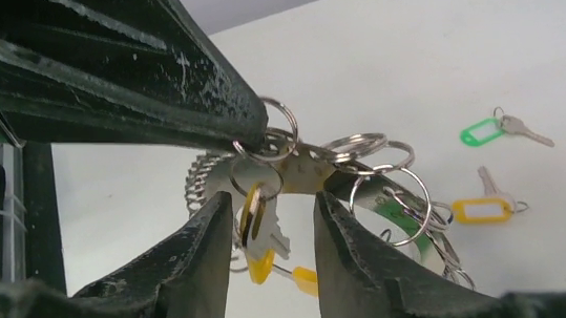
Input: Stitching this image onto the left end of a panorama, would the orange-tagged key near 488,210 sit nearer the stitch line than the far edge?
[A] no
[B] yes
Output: [B]
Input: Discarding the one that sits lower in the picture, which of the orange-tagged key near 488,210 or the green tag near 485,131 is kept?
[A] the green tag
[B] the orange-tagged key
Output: [A]
